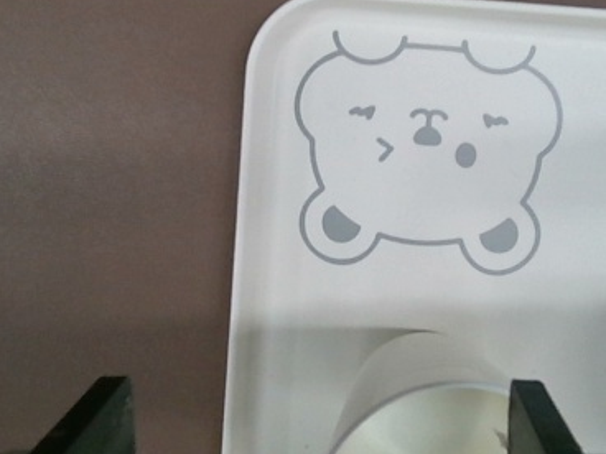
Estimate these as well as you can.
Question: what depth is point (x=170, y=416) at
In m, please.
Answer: 0.269 metres

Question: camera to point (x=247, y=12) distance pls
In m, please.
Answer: 0.246 metres

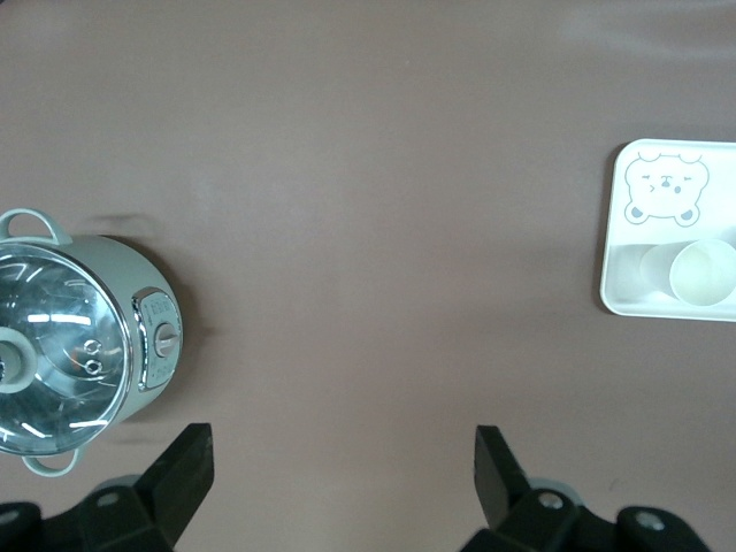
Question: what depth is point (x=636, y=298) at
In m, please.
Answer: 0.577 metres

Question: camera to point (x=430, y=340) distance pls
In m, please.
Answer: 0.599 metres

